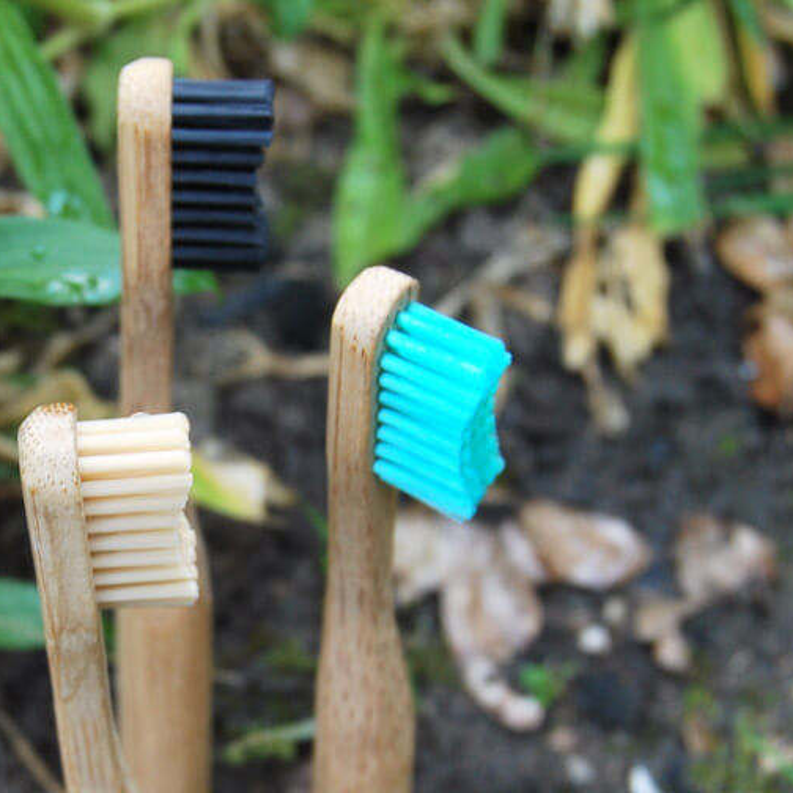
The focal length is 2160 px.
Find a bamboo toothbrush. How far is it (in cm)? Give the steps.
Location: (161, 235)
Endpoints: (161, 792), (173, 65)
Apparent size = sqrt((173 - 161)**2 + (792 - 65)**2) = 727 px
Actual size ~ 10.5 cm
Distance = focal length * actual size / apparent size = 2160 * 10.5 / 727 = 31.2 cm
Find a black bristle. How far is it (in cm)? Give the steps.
Location: (219, 172)
Endpoints: (217, 269), (222, 81)
Apparent size = sqrt((222 - 217)**2 + (269 - 81)**2) = 188 px
Actual size ~ 2.7 cm
Distance = focal length * actual size / apparent size = 2160 * 2.7 / 188 = 31.0 cm
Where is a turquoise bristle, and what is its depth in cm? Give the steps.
Location: (439, 409)
Endpoints: (431, 309), (447, 515)
Apparent size = sqrt((447 - 431)**2 + (515 - 309)**2) = 207 px
Actual size ~ 2.7 cm
Distance = focal length * actual size / apparent size = 2160 * 2.7 / 207 = 28.2 cm
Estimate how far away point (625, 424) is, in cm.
44.6
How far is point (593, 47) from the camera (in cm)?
48.1
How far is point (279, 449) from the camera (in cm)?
43.9
